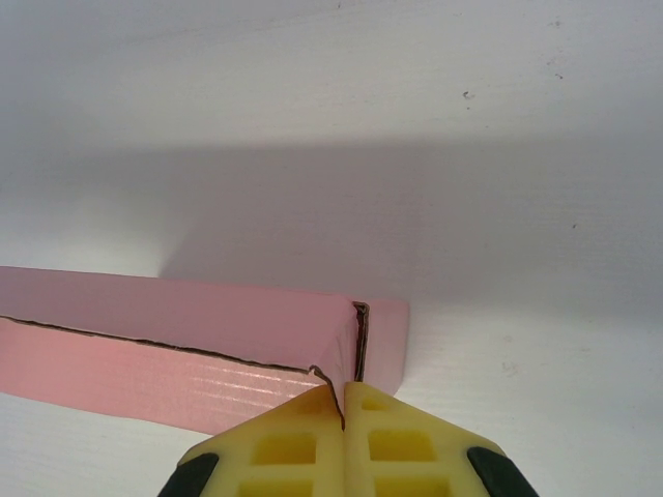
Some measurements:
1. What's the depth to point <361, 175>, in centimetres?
21.4 cm, roughly.
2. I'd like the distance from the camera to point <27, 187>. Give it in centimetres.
It's roughly 28.6 cm from the lens.
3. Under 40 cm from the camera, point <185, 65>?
yes
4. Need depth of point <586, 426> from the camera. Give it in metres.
Close to 0.170 m.
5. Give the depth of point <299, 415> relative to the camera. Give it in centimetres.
It's about 7.7 cm away.
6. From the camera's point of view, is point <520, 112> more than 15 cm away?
yes
